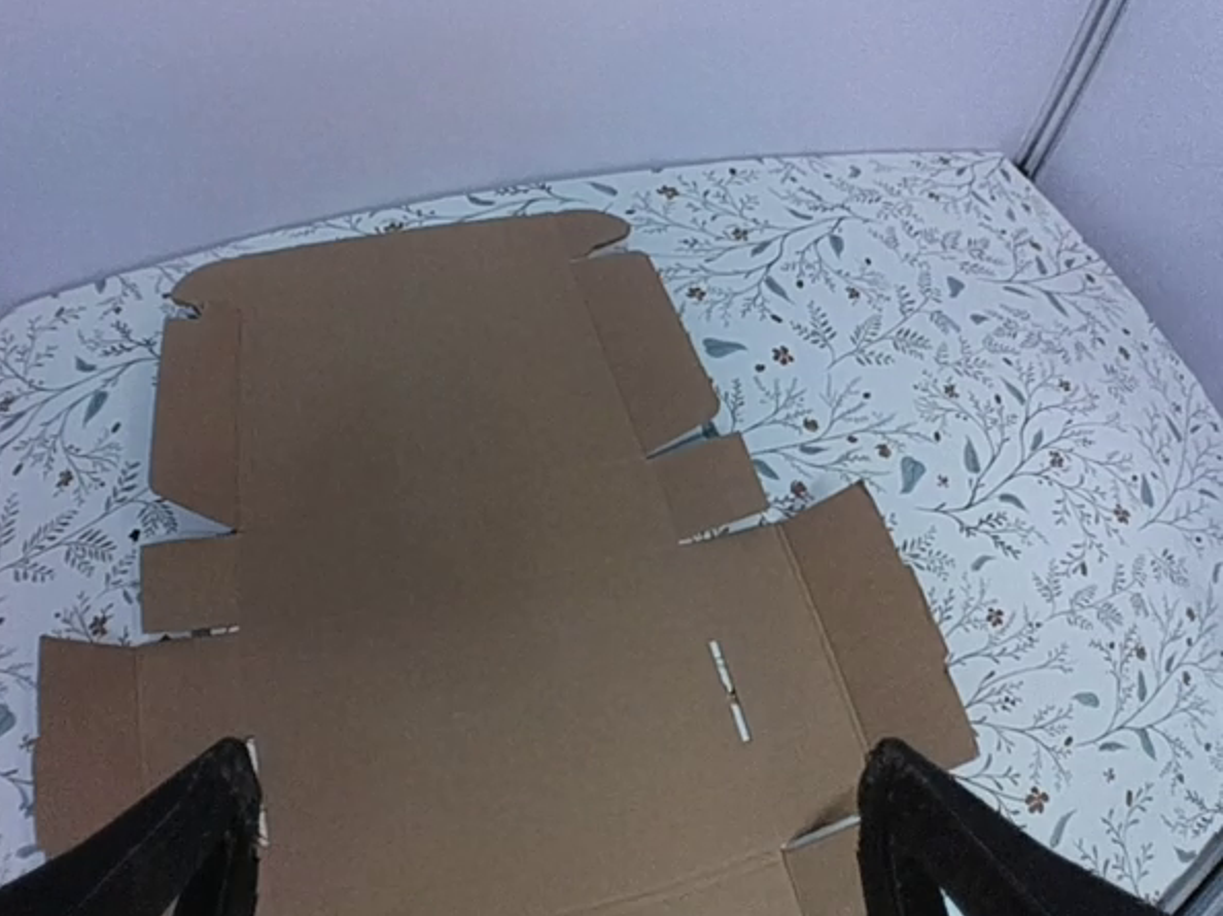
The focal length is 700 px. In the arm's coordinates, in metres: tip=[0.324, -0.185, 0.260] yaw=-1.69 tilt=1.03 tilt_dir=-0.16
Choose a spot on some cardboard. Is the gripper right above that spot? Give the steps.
Cardboard: pixel (493, 676)
Where the gripper would land: (518, 831)
Gap right in the image: about -0.015 m
Gap up in the image: about 0.082 m
Image right, in the arm's axes = (cos(yaw), sin(yaw)) = (cos(-1.69), sin(-1.69)) = (-0.119, -0.993)
Image up, in the arm's axes = (-sin(yaw), cos(yaw)) = (0.993, -0.119)
Move = gap right * image right + gap up * image up = -0.015 * (-0.119, -0.993) + 0.082 * (0.993, -0.119) = (0.083, 0.005) m
Goal = tip + move = (0.324, -0.185) + (0.083, 0.005) = (0.407, -0.180) m
Distance to move = sqrt(0.083^2 + 0.005^2) = 0.083 m
Lined up (within 0.02 m)? 0.083 >= 0.02, so no
